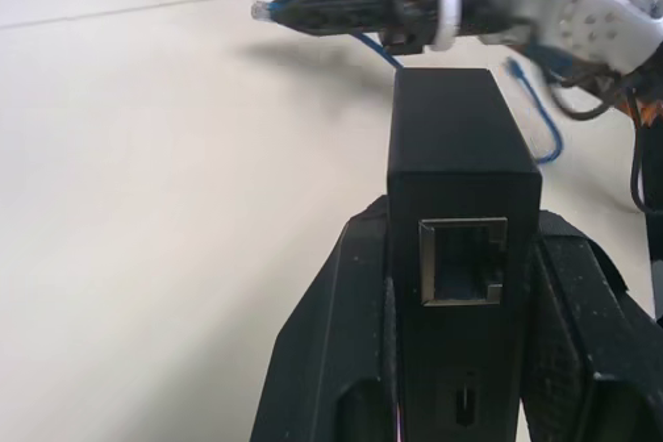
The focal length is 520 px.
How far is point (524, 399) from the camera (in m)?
0.082
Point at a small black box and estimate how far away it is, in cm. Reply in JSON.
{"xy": [463, 180], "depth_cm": 6.9}
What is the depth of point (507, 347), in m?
0.077
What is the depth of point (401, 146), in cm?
7.7
